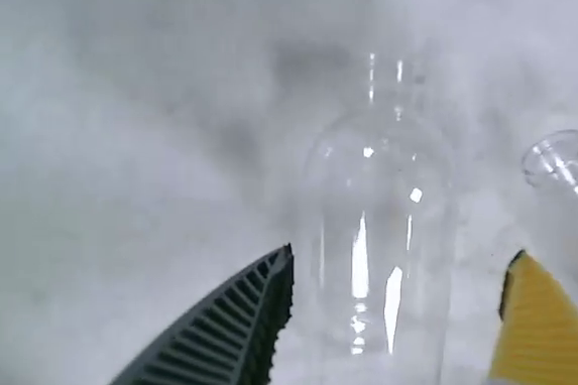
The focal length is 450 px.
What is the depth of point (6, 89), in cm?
13.2
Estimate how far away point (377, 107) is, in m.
0.137
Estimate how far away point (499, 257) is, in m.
0.157
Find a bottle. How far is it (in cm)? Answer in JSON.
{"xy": [377, 182], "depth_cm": 14.5}
